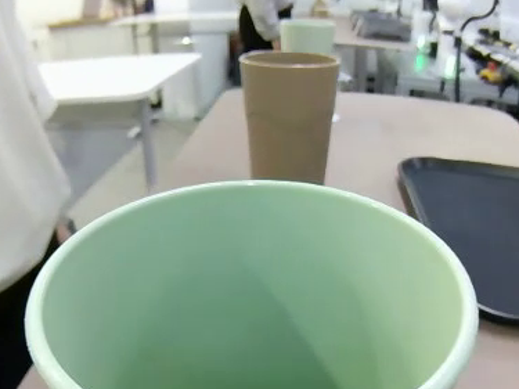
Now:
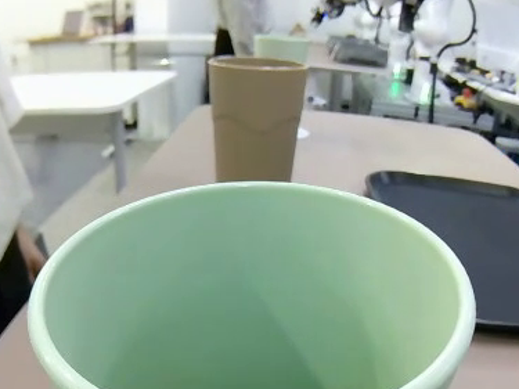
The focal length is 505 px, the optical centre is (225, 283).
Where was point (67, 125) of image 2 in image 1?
[95, 113]
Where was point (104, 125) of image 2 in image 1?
[131, 110]
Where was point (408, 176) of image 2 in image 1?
[439, 162]
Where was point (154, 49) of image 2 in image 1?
[175, 28]
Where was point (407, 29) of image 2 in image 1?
[432, 9]
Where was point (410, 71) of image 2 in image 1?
[434, 44]
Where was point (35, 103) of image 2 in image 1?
[63, 93]
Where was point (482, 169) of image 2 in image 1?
[511, 152]
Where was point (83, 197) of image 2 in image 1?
[111, 179]
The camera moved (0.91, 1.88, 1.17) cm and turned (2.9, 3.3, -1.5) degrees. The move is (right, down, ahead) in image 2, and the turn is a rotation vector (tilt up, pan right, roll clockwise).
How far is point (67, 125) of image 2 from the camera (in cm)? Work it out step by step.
Same point in image 1: (95, 113)
Lens distortion: too large to triangulate
Estimated depth ≈ 112.8 cm
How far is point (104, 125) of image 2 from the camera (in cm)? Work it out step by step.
Same point in image 1: (131, 110)
Lens distortion: too large to triangulate
Estimated depth ≈ 120.0 cm
